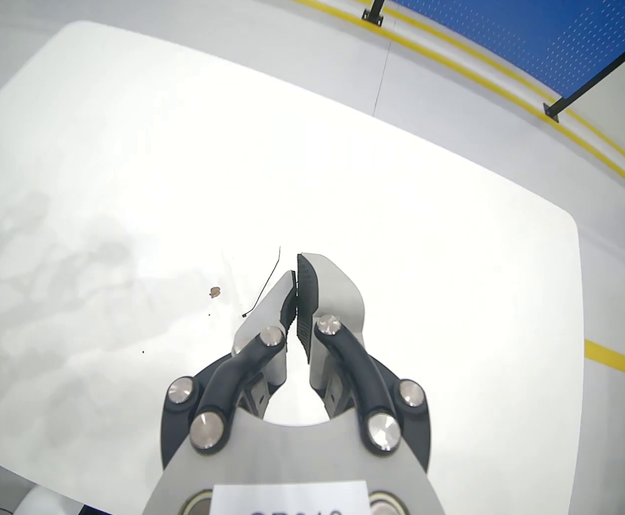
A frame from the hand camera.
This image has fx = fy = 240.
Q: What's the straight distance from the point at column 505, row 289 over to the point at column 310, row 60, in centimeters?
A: They're about 151.9 centimeters apart.
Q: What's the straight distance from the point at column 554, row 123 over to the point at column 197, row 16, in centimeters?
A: They're about 252.1 centimeters apart.
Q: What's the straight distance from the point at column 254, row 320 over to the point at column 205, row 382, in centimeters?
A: They're about 2.5 centimeters apart.
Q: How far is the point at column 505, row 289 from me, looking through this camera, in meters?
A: Looks like 0.373 meters.
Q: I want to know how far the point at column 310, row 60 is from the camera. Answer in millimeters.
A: 1308 millimeters.
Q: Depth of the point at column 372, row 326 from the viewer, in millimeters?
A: It's 309 millimeters away.
